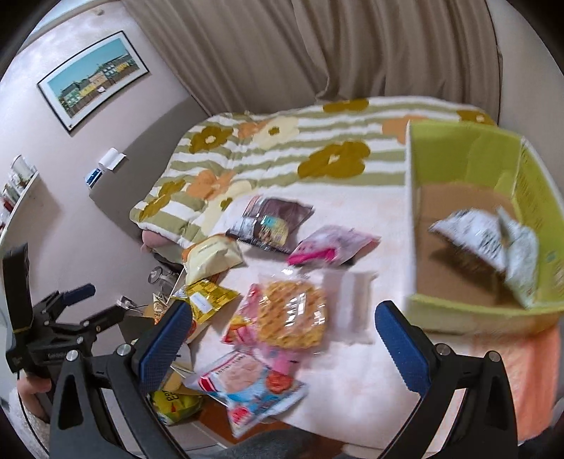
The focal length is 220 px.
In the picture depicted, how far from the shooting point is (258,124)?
131.3cm

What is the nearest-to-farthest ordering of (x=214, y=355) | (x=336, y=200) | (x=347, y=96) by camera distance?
(x=214, y=355) → (x=336, y=200) → (x=347, y=96)

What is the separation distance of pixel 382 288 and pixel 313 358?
13.9 centimetres

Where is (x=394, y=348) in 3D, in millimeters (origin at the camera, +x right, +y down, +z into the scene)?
(54, 52, 86)

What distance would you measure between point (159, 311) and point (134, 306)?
123.1 centimetres

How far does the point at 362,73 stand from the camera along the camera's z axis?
0.966 metres

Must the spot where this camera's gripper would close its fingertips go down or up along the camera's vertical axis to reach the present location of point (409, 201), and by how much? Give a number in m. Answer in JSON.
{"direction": "up", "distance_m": 0.079}

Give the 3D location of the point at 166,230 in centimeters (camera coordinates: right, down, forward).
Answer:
(-51.6, -4.8, 86.3)

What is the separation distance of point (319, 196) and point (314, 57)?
1.075 metres

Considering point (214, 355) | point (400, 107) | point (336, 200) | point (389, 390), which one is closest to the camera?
point (389, 390)

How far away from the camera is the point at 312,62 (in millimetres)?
1033

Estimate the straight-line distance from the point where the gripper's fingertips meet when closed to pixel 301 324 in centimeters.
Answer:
12.8

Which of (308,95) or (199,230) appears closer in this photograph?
(199,230)

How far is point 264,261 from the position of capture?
39.7 cm

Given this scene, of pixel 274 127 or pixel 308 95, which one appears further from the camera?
pixel 308 95

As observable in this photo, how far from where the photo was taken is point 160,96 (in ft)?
3.886

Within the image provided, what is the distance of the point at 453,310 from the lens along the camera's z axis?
13.3 centimetres

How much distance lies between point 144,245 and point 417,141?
1.202m

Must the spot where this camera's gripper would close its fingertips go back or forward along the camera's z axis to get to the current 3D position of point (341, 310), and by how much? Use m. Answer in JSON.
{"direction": "forward", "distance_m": 0.130}

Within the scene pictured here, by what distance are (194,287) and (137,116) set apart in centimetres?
146.0

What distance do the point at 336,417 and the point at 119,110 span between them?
176.5cm

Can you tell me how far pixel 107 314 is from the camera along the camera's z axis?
0.495 feet

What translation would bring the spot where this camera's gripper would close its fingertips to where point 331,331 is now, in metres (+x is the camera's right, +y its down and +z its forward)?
(0.062, 0.080, 0.131)

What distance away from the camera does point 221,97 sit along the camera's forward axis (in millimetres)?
1402

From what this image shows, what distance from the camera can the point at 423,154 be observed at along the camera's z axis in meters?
0.303

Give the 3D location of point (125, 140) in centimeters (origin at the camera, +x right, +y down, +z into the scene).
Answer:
(-103.6, -66.2, 103.2)

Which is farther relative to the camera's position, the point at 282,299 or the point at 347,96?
the point at 347,96
